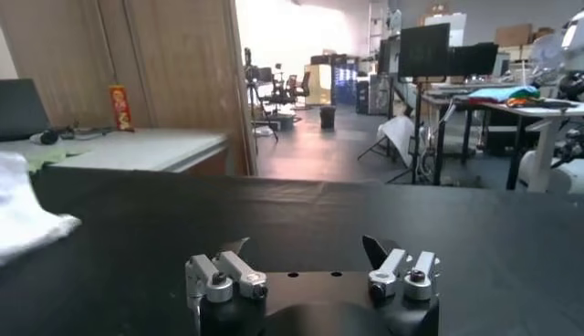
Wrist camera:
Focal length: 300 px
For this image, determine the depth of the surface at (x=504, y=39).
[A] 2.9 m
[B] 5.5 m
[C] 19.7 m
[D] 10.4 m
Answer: B
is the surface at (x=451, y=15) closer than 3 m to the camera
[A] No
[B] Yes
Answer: A
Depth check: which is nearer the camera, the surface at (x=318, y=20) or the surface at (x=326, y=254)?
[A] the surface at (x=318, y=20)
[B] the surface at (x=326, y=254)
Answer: B
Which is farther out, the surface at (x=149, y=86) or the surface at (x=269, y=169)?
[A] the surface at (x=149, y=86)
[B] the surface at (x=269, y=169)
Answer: B
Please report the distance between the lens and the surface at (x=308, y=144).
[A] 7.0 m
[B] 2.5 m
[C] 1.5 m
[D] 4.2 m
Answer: D
